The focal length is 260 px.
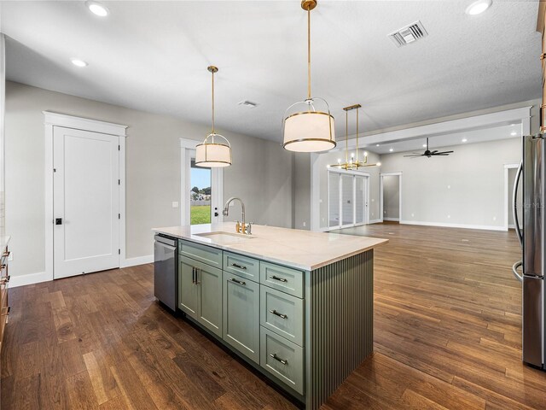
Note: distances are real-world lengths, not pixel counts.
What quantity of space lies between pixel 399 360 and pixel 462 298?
1.79 m

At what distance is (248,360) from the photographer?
6.31 ft

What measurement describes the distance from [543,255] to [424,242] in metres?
5.61

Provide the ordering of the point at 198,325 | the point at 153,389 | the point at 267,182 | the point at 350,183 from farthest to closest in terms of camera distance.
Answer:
the point at 350,183
the point at 267,182
the point at 198,325
the point at 153,389

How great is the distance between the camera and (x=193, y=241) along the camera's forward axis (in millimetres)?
2432

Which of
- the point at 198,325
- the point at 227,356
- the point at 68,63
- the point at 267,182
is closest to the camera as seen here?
the point at 227,356

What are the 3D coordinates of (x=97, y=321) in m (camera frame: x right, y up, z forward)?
(-1.81, -1.20, 2.67)

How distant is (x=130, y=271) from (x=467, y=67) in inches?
229

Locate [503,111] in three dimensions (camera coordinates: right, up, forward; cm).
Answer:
(412, 167, 462)

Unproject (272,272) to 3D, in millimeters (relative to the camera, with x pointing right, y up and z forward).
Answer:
(-3, -439, 1696)

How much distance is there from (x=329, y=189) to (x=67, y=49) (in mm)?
7858

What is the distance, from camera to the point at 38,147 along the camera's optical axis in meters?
3.80

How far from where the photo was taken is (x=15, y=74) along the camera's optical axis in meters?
3.41

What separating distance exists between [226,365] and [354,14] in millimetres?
3140

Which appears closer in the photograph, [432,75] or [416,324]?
[416,324]

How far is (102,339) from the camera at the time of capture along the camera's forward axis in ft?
7.68

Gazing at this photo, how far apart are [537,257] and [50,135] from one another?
230 inches

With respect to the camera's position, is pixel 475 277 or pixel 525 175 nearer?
pixel 525 175

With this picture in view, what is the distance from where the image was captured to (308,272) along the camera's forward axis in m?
1.50

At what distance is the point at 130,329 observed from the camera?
251 cm

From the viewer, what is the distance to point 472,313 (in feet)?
9.29

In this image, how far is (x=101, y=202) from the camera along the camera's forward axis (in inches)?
174
